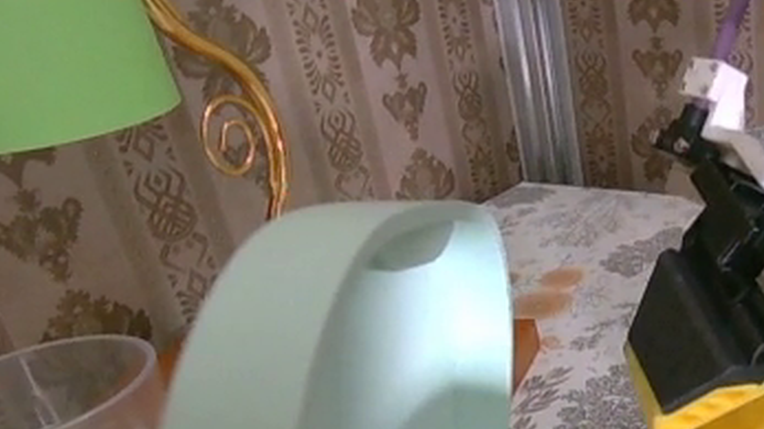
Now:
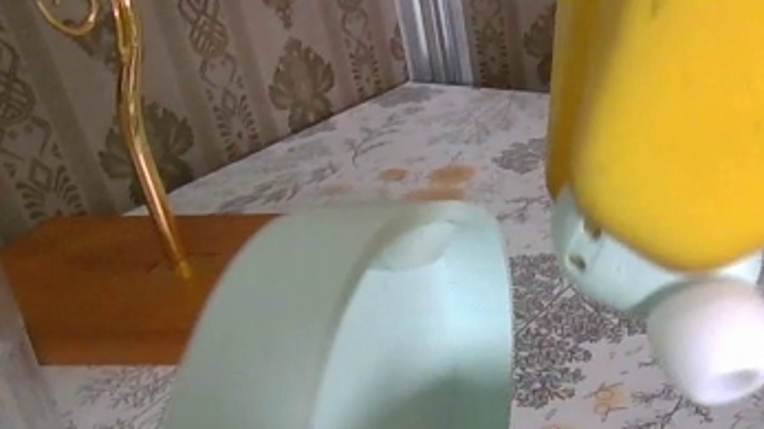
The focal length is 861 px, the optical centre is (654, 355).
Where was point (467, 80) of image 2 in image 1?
[577, 180]
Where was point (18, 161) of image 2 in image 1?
[179, 273]
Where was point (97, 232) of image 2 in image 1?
hidden
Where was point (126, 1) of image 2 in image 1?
[278, 141]
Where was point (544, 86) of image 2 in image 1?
[651, 184]
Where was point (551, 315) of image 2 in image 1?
hidden
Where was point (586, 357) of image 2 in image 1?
out of view
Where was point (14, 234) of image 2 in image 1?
[172, 337]
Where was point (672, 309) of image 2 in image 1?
moved
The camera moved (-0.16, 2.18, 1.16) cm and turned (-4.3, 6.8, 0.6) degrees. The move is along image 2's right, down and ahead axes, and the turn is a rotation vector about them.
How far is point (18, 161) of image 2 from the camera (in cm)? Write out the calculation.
Same point in image 1: (179, 273)
Lens distortion: too large to triangulate
Estimated depth ≈ 47.1 cm
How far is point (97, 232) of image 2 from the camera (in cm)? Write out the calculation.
Same point in image 1: hidden, so can't triangulate
Estimated depth ≈ 44.7 cm
